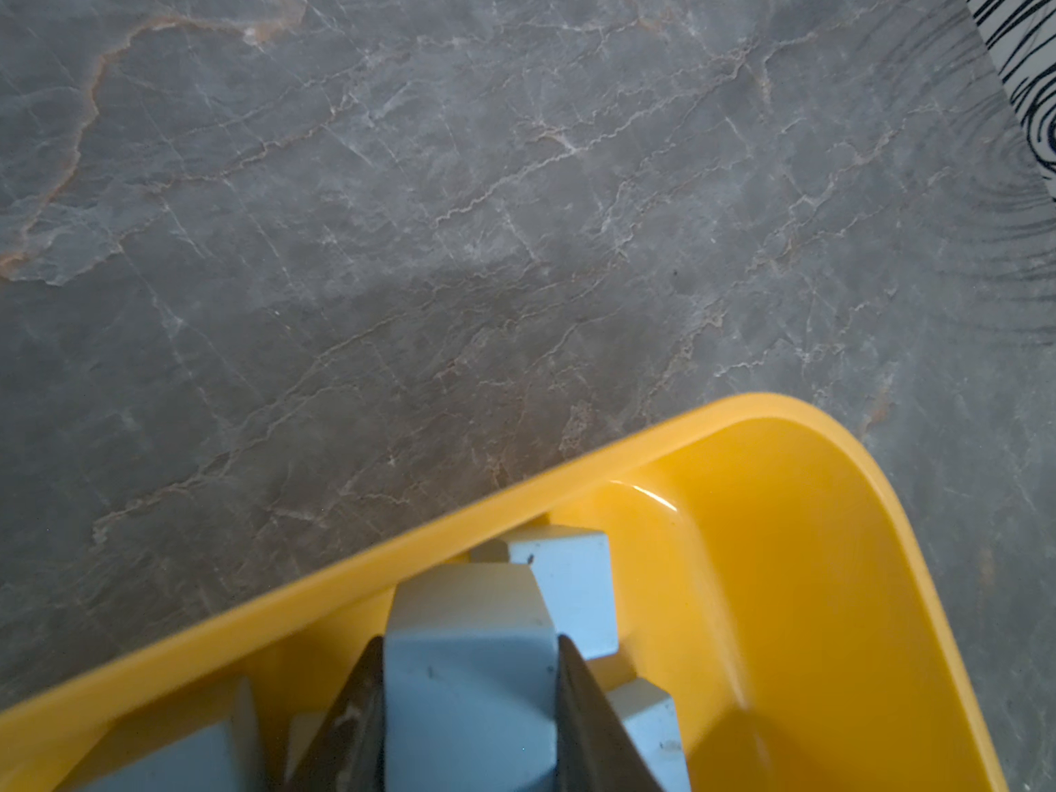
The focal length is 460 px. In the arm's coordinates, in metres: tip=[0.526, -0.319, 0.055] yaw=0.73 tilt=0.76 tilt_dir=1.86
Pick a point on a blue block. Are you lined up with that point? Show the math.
Blue block: pixel (467, 681)
Going straight down, the gripper lands at: (468, 645)
Gap right in the picture ≈ -0.007 m
Gap up in the picture ≈ 0.000 m
Picture right, in the arm's axes = (cos(yaw), sin(yaw)) = (cos(0.73), sin(0.73)) = (0.745, 0.667)
Picture up, in the arm's axes = (-sin(yaw), cos(yaw)) = (-0.667, 0.745)
Move = gap right * picture right + gap up * picture up = -0.007 * (0.745, 0.667) + 0.000 * (-0.667, 0.745) = (-0.005, -0.005) m
Target = tip + move = (0.526, -0.319) + (-0.005, -0.005) = (0.521, -0.324) m
Length of the move = sqrt((-0.005)^2 + (-0.005)^2) = 0.007 m
Lined up (within 0.02 m)? 0.007 < 0.02, so yes
